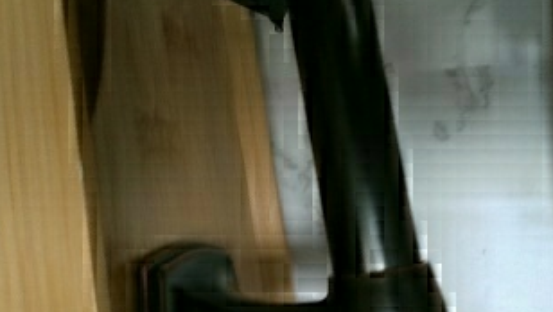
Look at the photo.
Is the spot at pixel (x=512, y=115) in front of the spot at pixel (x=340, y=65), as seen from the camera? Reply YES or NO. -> NO
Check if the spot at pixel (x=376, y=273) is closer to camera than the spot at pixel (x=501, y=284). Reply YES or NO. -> YES
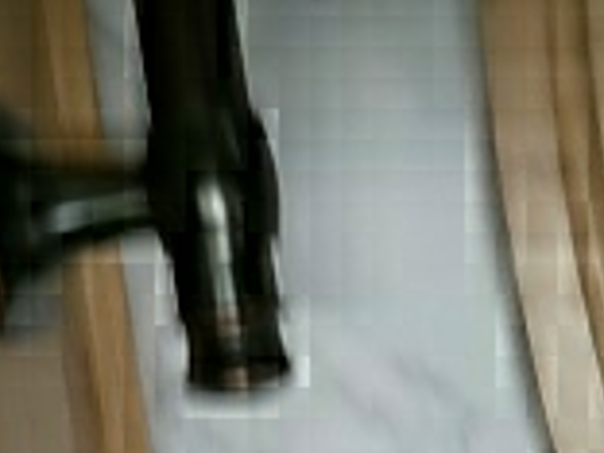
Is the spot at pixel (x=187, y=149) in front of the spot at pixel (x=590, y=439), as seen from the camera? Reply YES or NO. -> YES
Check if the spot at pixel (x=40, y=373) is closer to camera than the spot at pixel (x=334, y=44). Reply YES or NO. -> YES
